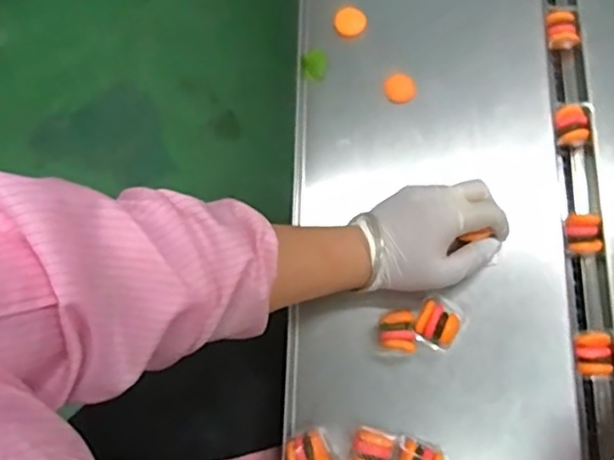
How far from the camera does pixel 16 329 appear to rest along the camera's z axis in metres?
0.30

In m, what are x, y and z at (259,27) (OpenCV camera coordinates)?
(-0.108, -0.474, 1.440)

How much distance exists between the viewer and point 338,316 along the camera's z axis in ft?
1.73

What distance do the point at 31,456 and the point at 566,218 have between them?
0.43m

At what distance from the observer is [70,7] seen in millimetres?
1449

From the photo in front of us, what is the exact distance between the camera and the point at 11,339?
0.981 feet

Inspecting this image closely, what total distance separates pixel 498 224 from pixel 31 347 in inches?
13.21

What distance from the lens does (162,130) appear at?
1.41 metres

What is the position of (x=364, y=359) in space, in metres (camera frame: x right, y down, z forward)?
(0.049, 0.108, 0.524)

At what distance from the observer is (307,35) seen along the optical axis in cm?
59.0

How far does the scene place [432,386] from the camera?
20.17 inches

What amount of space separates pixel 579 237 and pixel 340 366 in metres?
0.23

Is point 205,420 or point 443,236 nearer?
point 443,236

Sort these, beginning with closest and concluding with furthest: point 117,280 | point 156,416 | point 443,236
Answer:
point 117,280, point 443,236, point 156,416

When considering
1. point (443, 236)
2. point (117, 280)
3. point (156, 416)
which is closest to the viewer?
point (117, 280)

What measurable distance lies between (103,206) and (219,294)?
0.09 metres

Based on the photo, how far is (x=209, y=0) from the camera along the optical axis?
1.47m

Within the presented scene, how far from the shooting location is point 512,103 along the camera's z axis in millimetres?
540

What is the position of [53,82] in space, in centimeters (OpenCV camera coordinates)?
(-57.2, -33.7, 144.2)

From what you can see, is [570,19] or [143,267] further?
[570,19]

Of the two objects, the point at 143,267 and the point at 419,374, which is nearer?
the point at 143,267

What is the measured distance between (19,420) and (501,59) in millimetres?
473

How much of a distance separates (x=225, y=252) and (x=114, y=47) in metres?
1.21
